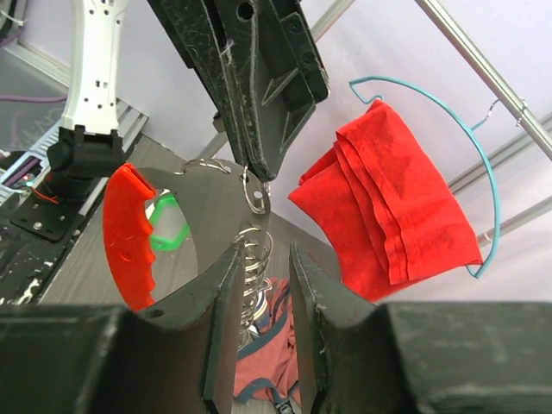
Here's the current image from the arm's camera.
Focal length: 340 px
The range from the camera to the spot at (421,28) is 64.7cm.
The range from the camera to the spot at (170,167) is 76.4cm.
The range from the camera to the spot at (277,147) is 16.3cm.
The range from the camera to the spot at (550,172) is 71.2cm.
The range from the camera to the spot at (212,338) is 7.1cm.
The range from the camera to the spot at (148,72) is 72.9cm.
